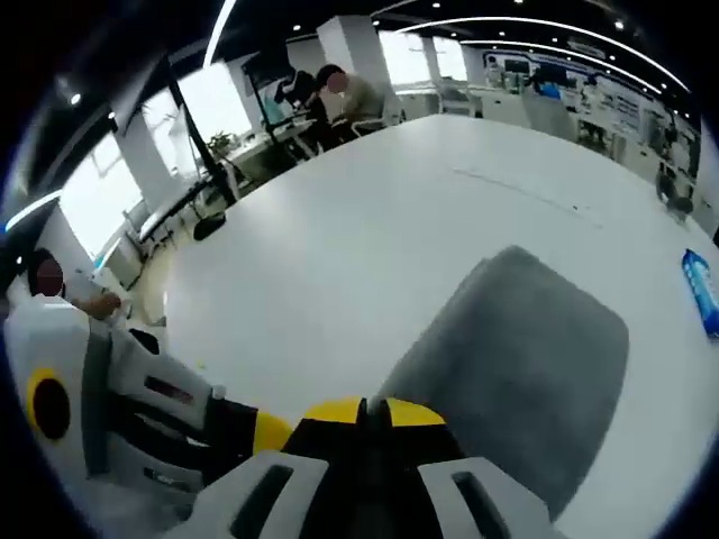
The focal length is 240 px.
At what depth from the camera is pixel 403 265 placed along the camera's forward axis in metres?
0.255

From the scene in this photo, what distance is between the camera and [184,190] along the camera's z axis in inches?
19.03

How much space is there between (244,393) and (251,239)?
0.921ft

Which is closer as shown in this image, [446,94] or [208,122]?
[446,94]

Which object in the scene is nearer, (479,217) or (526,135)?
(479,217)

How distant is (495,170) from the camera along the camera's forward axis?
0.378m

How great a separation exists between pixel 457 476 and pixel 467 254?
0.766 ft

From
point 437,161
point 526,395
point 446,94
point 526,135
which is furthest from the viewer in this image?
point 446,94

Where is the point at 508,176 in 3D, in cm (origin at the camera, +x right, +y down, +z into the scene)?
(26.1, -20.1, 35.5)

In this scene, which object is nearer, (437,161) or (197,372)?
(197,372)

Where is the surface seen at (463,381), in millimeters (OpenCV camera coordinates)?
(65, 67, 144)

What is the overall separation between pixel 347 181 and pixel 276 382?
15.59 inches

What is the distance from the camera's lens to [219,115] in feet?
7.811

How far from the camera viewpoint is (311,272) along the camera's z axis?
280 millimetres

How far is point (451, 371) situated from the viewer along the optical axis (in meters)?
0.149

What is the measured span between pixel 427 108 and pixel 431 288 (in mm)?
2800

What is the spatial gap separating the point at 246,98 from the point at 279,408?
426.1cm

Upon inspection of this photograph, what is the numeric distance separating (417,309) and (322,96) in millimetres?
2391

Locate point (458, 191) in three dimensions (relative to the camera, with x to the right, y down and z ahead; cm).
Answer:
(14.4, -14.9, 34.0)

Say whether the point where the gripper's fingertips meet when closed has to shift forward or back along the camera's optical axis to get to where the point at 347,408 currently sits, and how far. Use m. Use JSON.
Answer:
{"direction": "back", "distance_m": 0.037}

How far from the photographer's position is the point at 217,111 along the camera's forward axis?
232.0 cm

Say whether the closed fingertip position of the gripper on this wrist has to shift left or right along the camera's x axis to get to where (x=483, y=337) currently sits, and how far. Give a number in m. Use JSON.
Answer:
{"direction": "right", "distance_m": 0.074}

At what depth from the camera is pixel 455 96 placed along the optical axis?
1.801m

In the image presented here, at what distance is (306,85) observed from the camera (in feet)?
5.184

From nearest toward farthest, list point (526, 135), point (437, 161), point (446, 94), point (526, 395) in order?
point (526, 395)
point (437, 161)
point (526, 135)
point (446, 94)

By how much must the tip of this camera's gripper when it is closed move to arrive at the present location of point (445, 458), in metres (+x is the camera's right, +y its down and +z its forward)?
(0.012, -0.002, -0.073)

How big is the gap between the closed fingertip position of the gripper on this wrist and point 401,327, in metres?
0.081
